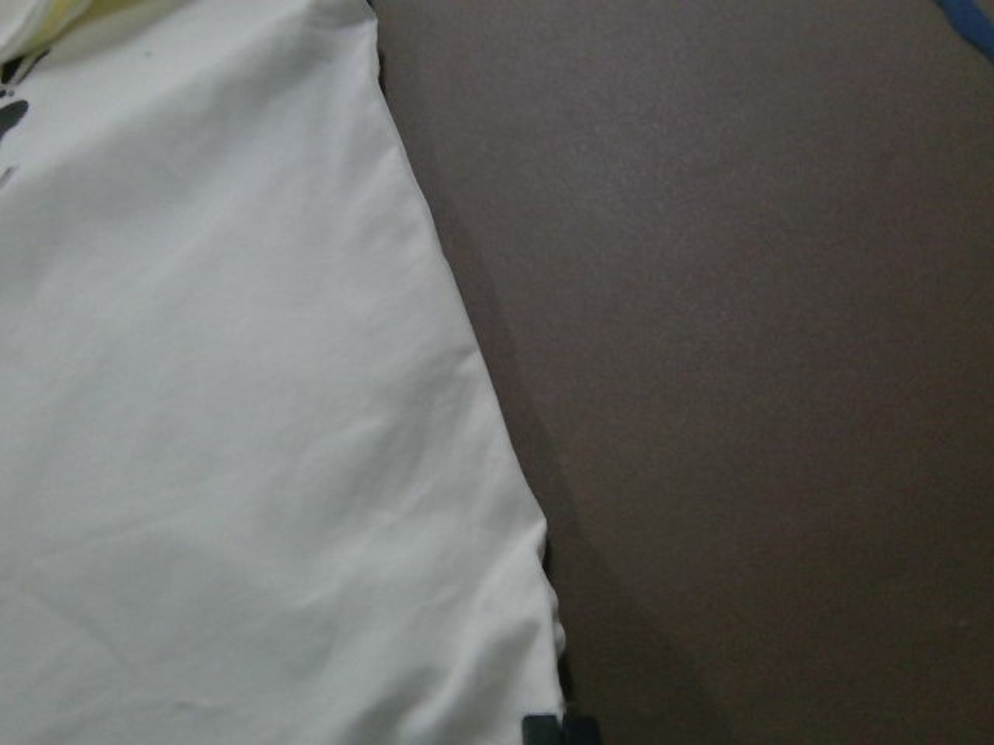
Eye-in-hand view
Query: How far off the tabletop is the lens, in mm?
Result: 192 mm
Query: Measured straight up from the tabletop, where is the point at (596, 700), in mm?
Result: 0 mm
